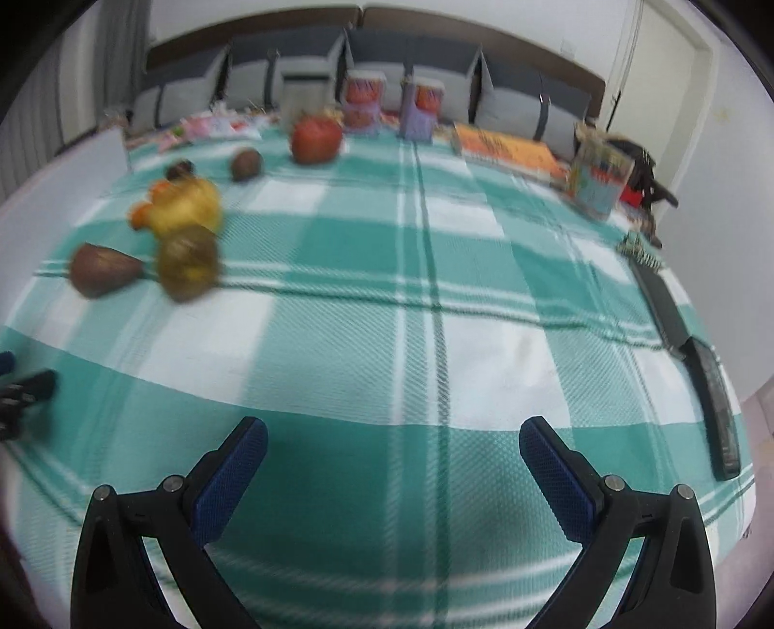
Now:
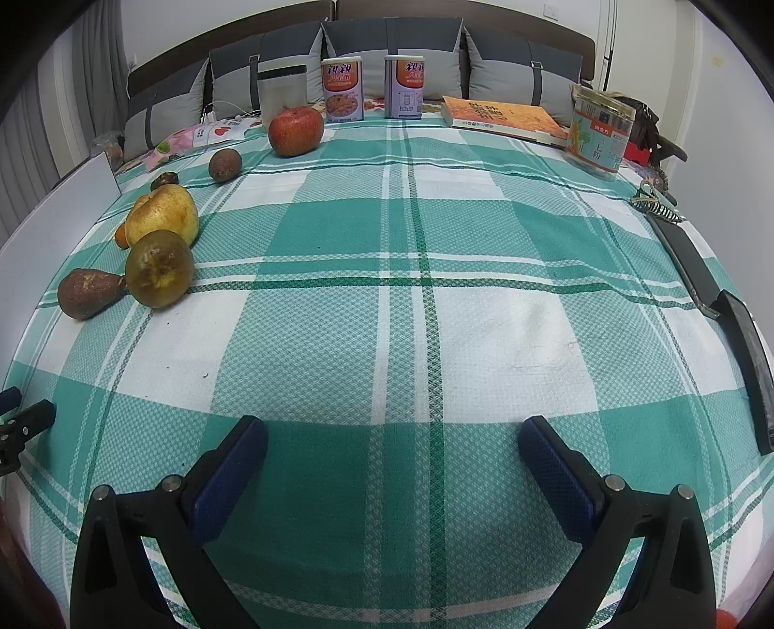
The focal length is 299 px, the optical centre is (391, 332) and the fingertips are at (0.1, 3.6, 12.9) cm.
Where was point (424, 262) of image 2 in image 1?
[434, 290]
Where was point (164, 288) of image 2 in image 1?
[193, 281]
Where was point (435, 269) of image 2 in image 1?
[443, 297]
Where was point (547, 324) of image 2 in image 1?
[533, 354]
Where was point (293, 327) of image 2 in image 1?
[319, 335]
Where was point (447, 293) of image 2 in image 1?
[453, 320]
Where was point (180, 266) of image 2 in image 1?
[211, 262]
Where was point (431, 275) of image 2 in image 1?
[440, 302]
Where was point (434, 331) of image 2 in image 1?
[442, 352]
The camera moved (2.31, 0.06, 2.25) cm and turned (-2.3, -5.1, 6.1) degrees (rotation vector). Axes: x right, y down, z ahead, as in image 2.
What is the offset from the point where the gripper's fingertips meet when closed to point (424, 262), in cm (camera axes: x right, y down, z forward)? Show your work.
In image 1: (434, 290)
Lens distortion: small
Corrected for the turn = (434, 290) rotated by (2.3, 5.1, -6.1) degrees = (456, 271)
Shift in x = 456 - 424 = 32 px
Pixels from centre = 456 - 391 = 65 px
Depth = (focal length × move right - pixels from centre × move ahead) / shift = (299 × 2.31 - 65 × 2.25) / 32 = (690.69 - 146.25) / 32 = 544.44 / 32 = 17.0 cm
Right of the camera = (x - centre x) × depth / focal length = (424 - 391) × 17.0 / 299 = 1.9 cm
Down from the camera = (y - centre y) × depth / focal length = (262 - 332) × 17.0 / 299 = -4.0 cm
From the fingertips = (right, down, depth) - fingertips = (1.9, -4.0, 17.0) - (0.1, 3.6, 12.9) = (1.8, -7.6, 4.1) cm
Between the fingers? no
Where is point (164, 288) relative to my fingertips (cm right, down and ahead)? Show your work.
In image 1: (193, 281)
Lens distortion: too large to triangulate
Depth ≈ 13.4 cm
Right of the camera ≈ -13.1 cm
Down from the camera ≈ -2.6 cm
From the fingertips = (right, down, depth) - fingertips = (-13.1, -2.6, 13.4) - (0.1, 3.6, 12.9) = (-13.2, -6.2, 0.5) cm
Between the fingers? no
